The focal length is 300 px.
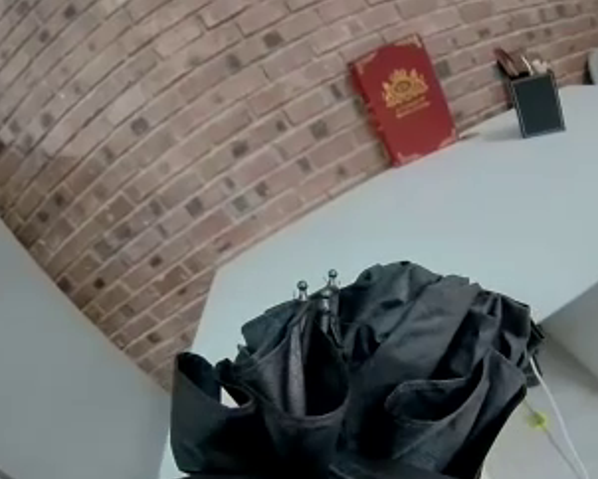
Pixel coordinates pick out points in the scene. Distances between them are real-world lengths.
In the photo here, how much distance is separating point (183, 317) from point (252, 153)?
50.5 cm

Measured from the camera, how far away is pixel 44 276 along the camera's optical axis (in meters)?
0.661

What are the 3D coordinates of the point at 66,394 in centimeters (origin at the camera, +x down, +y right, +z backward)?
(31.2, -52.5, -50.3)

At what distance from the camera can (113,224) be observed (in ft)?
2.402

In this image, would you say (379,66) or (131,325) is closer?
(379,66)

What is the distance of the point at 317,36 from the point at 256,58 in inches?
5.90

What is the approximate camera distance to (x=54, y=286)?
0.679 meters

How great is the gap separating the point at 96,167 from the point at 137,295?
1.201 ft

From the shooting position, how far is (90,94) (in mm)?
631

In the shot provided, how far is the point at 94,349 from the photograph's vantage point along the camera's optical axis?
2.211ft

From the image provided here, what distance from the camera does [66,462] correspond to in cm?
38.8

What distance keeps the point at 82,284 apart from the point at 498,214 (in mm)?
995

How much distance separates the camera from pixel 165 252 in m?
0.775

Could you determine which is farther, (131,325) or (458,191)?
(131,325)

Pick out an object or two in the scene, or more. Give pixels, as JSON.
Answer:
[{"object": "umbrella", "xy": [373, 359]}]

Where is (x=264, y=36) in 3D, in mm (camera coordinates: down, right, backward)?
(-471, -81, -656)

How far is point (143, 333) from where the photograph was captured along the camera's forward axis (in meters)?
0.834
